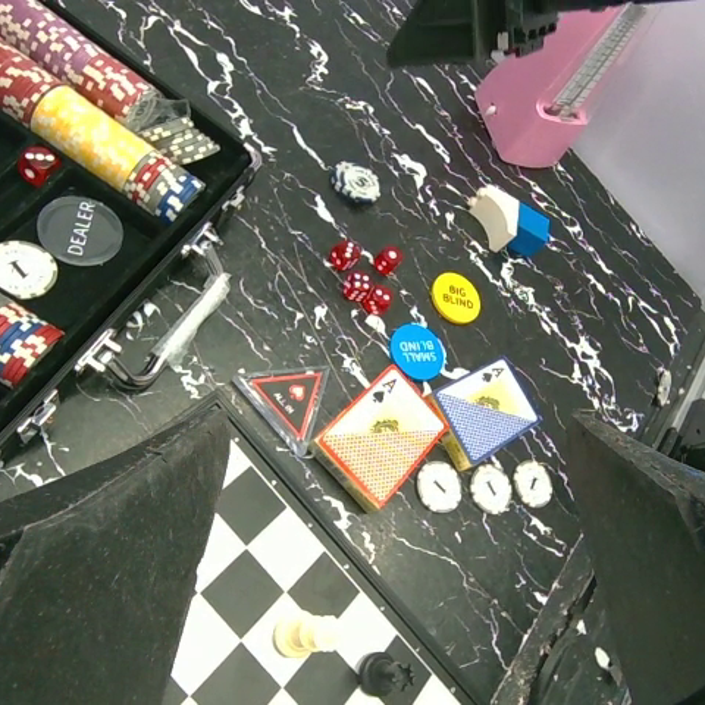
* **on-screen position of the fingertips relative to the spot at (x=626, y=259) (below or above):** below
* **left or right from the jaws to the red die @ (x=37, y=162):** left
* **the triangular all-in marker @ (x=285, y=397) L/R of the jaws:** left
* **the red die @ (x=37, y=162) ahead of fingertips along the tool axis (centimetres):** 24.5
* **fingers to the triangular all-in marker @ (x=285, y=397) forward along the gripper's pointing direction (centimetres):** 15.4
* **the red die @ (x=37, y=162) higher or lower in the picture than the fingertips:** higher
